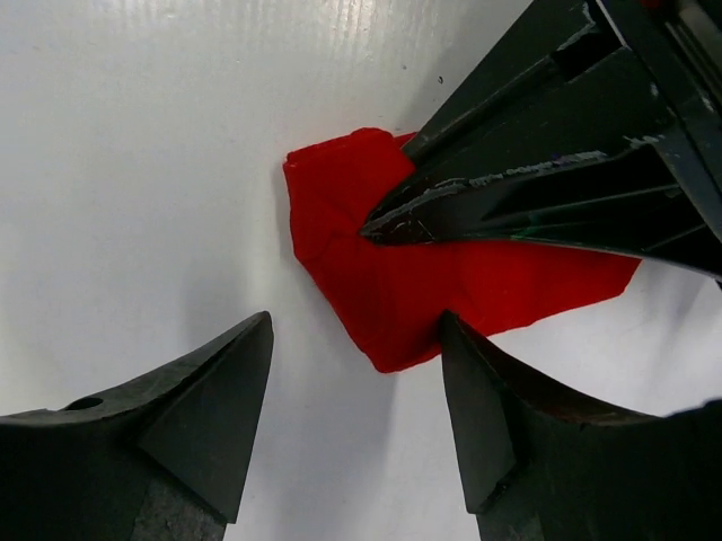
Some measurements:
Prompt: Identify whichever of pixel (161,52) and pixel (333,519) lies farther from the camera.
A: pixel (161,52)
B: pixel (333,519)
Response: B

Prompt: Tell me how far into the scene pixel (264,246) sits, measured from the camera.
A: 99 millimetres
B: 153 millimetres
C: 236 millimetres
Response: B

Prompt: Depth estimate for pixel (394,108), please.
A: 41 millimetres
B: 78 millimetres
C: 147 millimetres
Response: C

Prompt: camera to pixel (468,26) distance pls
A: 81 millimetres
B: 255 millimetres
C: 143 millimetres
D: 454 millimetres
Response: C

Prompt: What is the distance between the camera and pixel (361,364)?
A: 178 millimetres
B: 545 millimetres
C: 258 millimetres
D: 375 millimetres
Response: A

